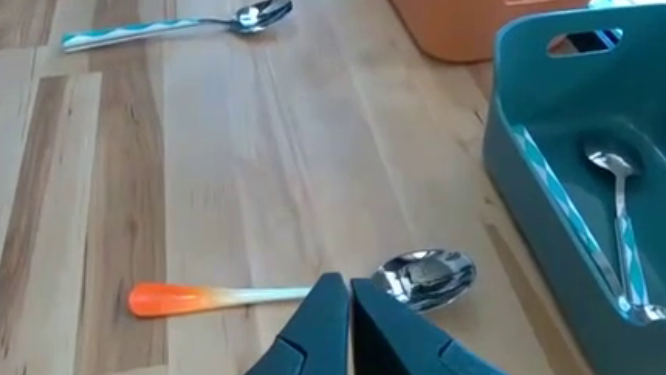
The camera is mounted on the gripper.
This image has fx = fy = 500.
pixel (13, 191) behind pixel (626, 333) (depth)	9cm.
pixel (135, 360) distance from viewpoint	23cm.
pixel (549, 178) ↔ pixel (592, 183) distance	3cm.
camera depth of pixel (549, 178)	30cm.
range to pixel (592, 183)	31cm.
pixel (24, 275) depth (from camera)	25cm.
